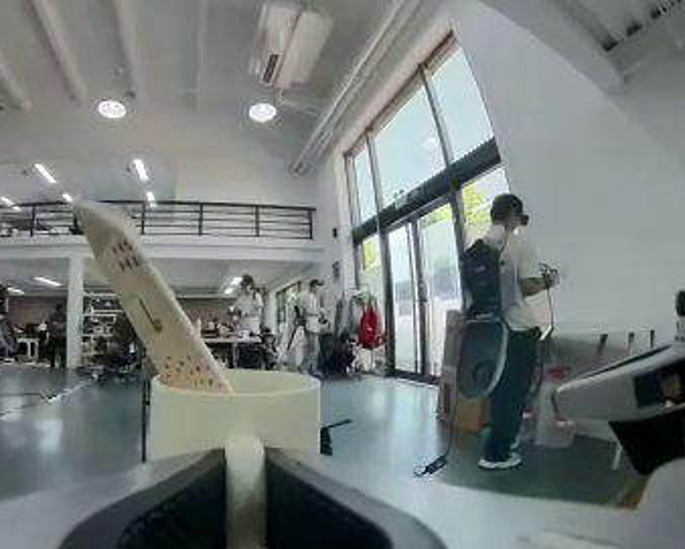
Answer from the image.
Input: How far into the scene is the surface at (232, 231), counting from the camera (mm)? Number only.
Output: 6378
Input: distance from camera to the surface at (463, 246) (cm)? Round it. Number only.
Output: 379
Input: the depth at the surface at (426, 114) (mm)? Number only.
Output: 4400
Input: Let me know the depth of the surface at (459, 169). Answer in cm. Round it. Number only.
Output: 380
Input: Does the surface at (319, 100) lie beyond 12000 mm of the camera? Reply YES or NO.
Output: NO
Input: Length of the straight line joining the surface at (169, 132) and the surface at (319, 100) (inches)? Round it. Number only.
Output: 133
